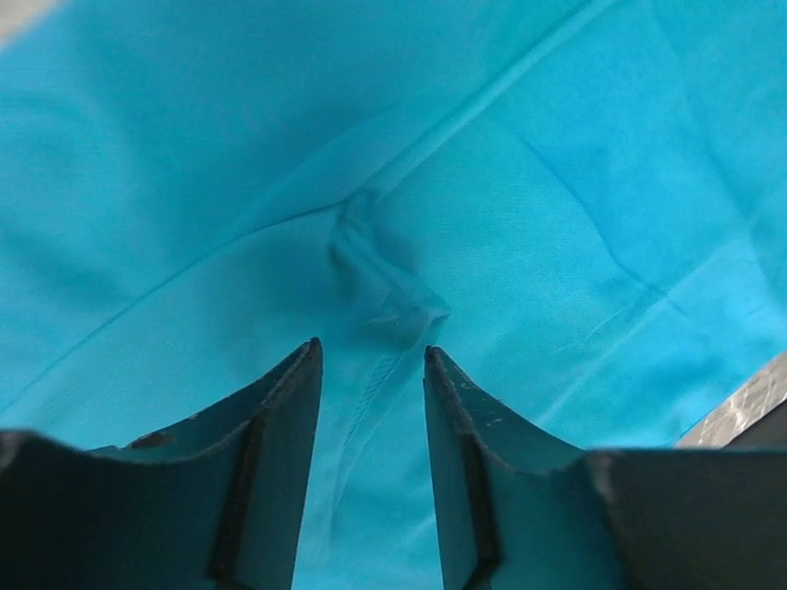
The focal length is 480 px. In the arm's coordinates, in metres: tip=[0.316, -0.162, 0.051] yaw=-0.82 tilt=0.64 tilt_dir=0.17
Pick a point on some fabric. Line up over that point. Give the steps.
Fabric: at (531, 187)
Where the gripper would land: (340, 313)
Gap right in the image ≈ 0.081 m
Gap up in the image ≈ 0.043 m
Image right, in the arm's axes = (cos(yaw), sin(yaw)) = (cos(-0.82), sin(-0.82)) = (0.682, -0.731)
Image up, in the arm's axes = (-sin(yaw), cos(yaw)) = (0.731, 0.682)
Move = gap right * image right + gap up * image up = 0.081 * (0.682, -0.731) + 0.043 * (0.731, 0.682) = (0.087, -0.030) m
New position = tip + move = (0.316, -0.162) + (0.087, -0.030) = (0.403, -0.192) m
Length of the move = sqrt(0.087^2 + (-0.030)^2) = 0.092 m
Already lined up (within 0.02 m)? 0.092 >= 0.02, so no
